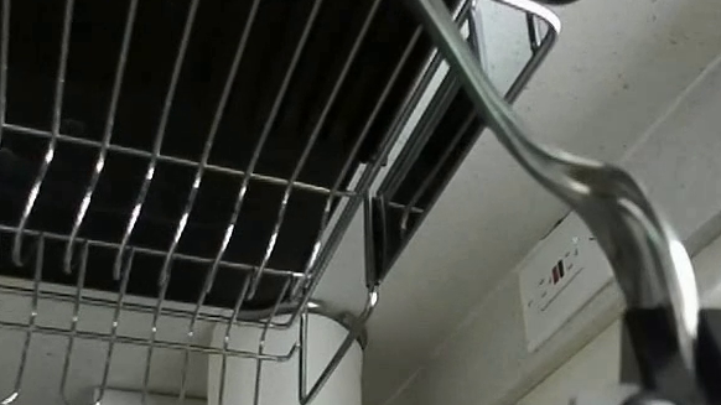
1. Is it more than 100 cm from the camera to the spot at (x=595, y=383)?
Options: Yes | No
No
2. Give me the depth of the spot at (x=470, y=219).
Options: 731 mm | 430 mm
731 mm
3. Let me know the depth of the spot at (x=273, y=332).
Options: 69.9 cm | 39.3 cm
69.9 cm
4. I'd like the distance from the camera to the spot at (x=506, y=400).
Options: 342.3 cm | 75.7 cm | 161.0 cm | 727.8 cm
75.7 cm
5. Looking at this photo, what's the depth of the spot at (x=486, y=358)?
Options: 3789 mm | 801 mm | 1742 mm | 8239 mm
801 mm
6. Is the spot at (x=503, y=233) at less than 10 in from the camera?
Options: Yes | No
No
